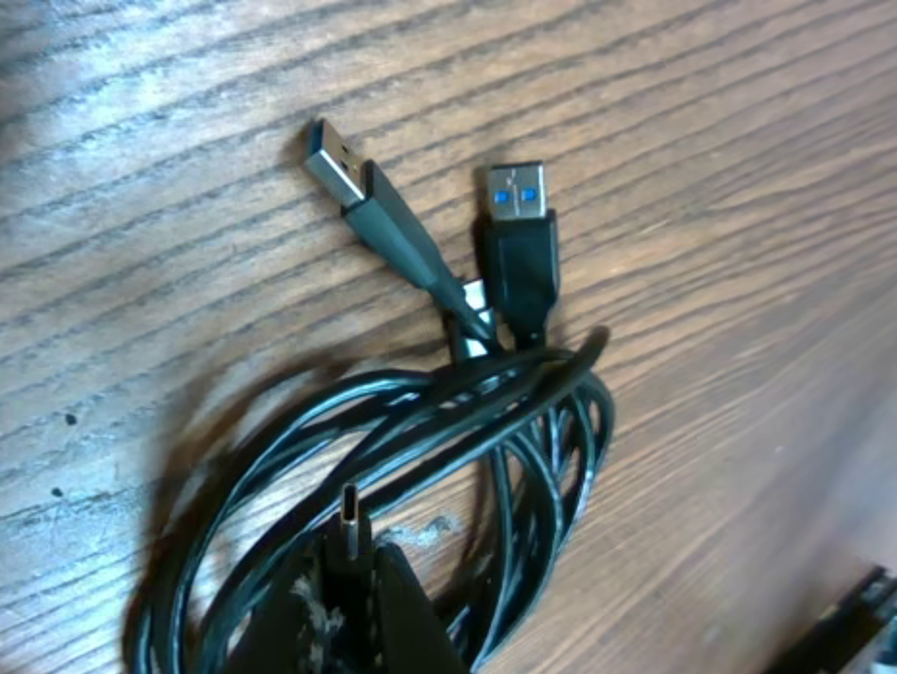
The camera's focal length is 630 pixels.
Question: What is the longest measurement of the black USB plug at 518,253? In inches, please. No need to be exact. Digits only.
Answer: 2

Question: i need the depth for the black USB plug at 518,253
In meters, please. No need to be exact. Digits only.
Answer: 0.15

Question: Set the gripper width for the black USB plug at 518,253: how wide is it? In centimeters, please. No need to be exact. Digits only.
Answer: 2

